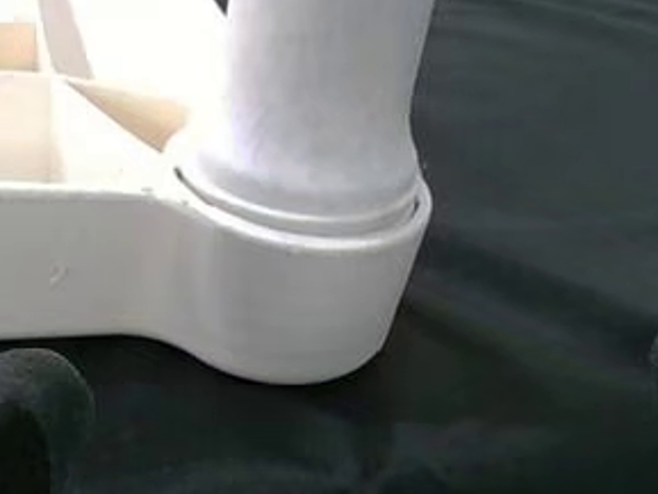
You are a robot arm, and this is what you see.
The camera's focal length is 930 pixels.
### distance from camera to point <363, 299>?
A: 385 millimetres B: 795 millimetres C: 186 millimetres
C

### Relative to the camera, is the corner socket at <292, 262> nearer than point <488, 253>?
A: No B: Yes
B

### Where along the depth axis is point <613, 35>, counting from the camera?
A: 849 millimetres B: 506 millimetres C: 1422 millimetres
B

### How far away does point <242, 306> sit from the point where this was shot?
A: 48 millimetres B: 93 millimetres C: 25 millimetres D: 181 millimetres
D

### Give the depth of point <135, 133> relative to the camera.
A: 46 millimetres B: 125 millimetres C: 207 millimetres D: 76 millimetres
C

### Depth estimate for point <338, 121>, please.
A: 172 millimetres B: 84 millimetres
A

